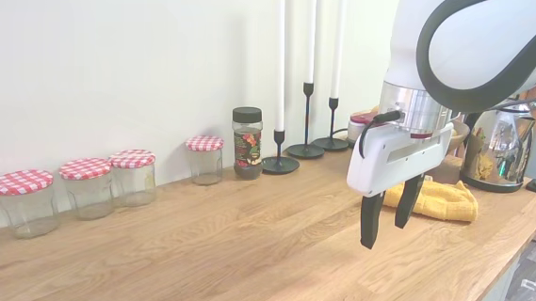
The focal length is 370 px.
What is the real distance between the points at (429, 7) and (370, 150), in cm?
16.3
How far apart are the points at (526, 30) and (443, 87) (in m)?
0.071
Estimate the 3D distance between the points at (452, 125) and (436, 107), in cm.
10.3
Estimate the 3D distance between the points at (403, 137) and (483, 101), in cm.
13.7
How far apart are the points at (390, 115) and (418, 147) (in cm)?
8.4
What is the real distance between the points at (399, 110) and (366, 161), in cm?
7.6
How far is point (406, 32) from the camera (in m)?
0.410
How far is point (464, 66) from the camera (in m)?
0.300
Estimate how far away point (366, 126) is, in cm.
41.1
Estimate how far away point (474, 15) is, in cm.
29.1
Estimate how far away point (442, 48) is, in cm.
30.9
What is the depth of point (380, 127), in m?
0.428
